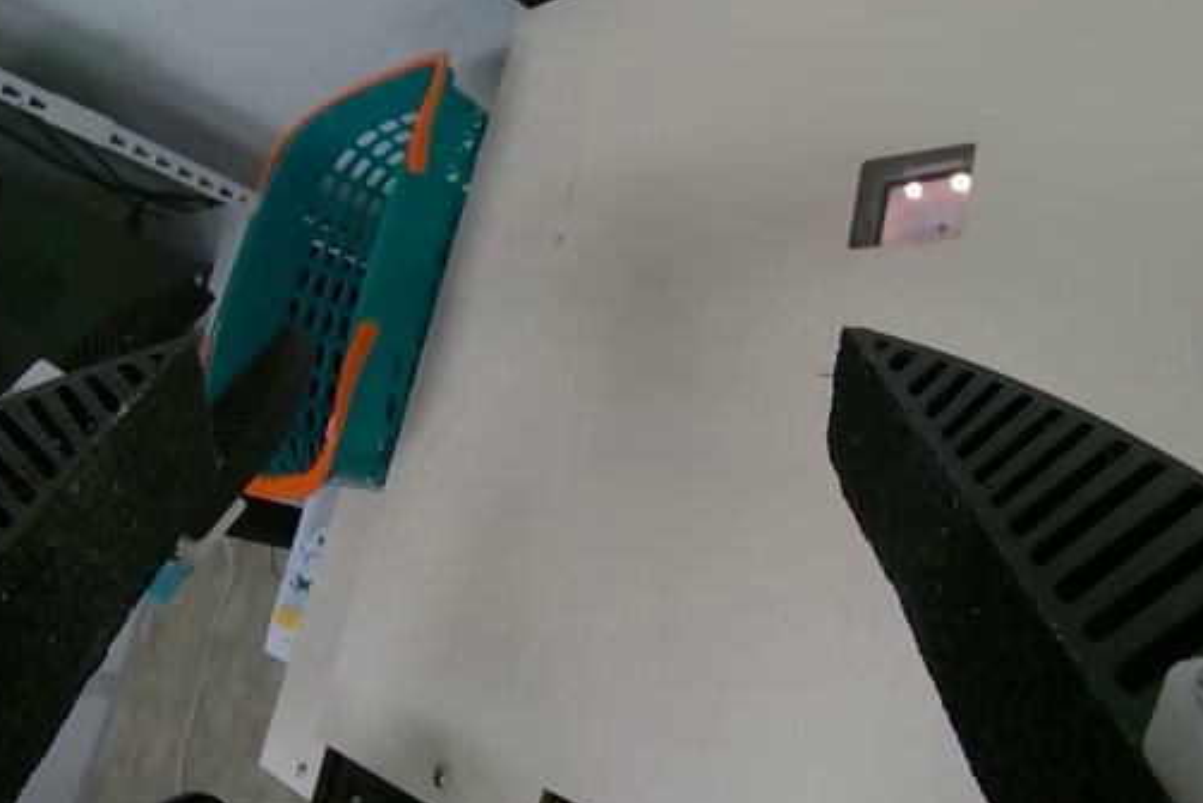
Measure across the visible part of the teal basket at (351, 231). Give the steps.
Actual span ≈ 39.5 cm
Edges: (273, 498), (394, 71)
Apparent span = √((394 − 273)² + (498 − 71)²) = 444 px
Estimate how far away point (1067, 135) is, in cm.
42.5
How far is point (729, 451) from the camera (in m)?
0.504
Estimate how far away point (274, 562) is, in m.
2.234
